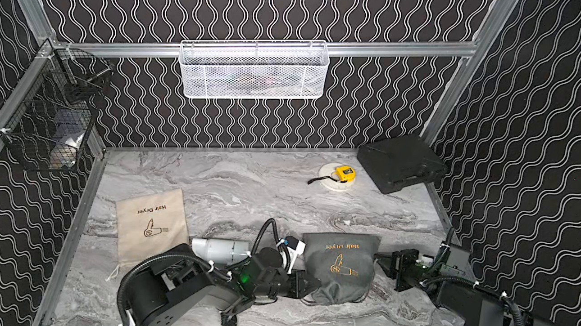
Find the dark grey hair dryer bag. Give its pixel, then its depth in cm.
(340, 265), 88.1 cm
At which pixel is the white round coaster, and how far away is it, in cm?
(328, 169), 116.8 cm
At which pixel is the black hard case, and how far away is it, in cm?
(393, 167), 111.8 cm
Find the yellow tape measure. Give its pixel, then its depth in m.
(346, 173), 1.125 m
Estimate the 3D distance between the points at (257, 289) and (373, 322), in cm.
35.0
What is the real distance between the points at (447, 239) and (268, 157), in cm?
63.5
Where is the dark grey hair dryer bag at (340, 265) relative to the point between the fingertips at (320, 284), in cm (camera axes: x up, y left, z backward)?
4.3, -6.1, -2.7
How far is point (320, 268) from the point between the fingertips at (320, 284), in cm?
4.9
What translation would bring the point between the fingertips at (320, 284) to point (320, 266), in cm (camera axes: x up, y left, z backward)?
3.4, -1.3, -4.5
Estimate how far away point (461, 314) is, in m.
0.571
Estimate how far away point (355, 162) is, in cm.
119.7
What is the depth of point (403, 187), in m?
1.099
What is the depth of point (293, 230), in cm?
101.2
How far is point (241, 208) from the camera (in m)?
1.076
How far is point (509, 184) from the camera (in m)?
0.833
